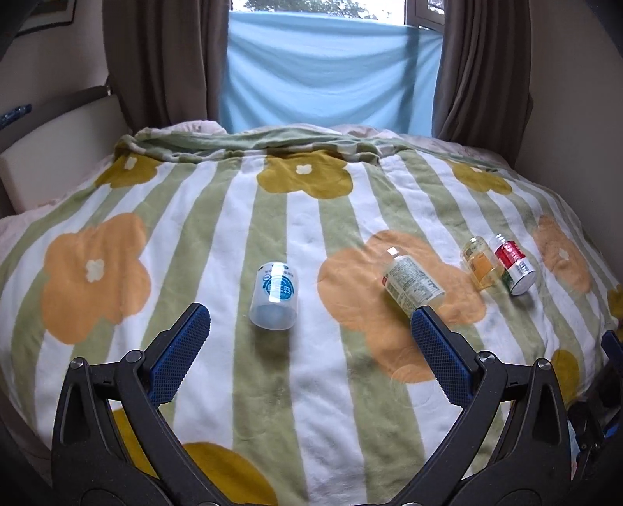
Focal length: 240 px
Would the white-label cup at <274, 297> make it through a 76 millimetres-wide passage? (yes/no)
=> yes
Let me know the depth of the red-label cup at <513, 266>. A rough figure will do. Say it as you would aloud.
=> three hundred seventeen millimetres
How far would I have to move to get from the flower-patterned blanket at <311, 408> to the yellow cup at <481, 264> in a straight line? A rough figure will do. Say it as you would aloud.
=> three hundred forty-three millimetres
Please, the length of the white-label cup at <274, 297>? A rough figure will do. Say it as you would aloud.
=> eighty-eight millimetres
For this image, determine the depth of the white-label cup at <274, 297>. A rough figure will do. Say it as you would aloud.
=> two hundred sixty-nine millimetres
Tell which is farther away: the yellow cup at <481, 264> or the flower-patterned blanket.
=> the yellow cup
